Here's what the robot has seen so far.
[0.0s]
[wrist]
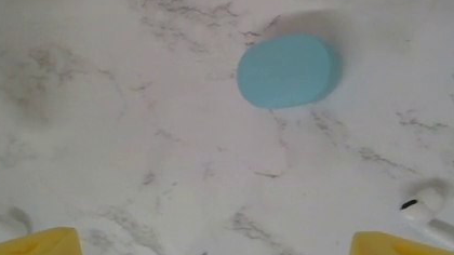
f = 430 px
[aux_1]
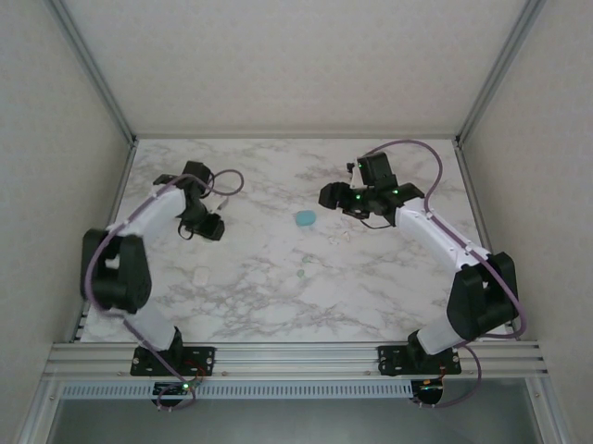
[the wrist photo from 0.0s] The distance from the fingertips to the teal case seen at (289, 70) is 16.3cm.
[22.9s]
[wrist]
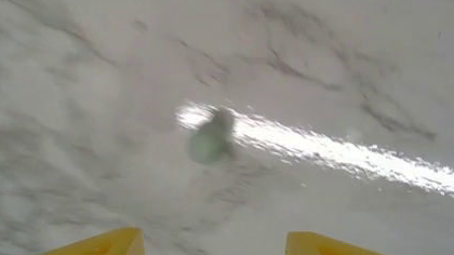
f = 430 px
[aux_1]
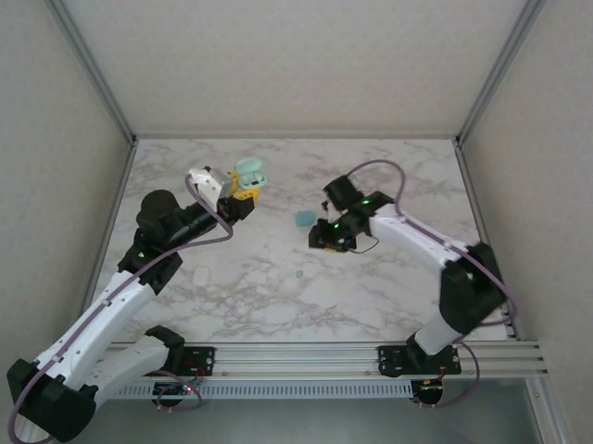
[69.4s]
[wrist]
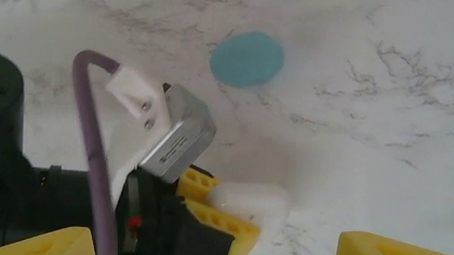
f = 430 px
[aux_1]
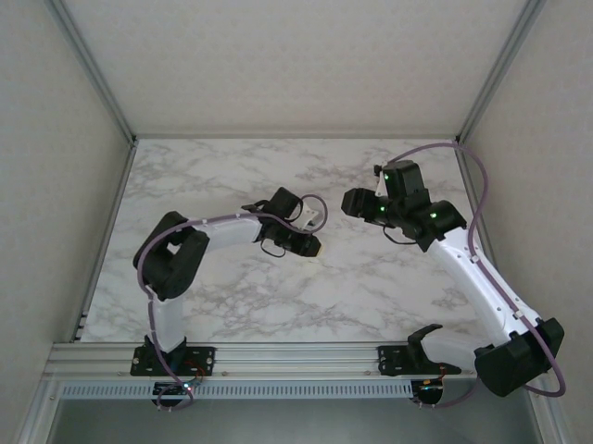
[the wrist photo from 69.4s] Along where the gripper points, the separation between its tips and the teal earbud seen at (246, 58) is 25.9cm.
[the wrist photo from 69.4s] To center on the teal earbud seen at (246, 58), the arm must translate right.
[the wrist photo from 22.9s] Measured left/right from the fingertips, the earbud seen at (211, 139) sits 0.2cm to the left.
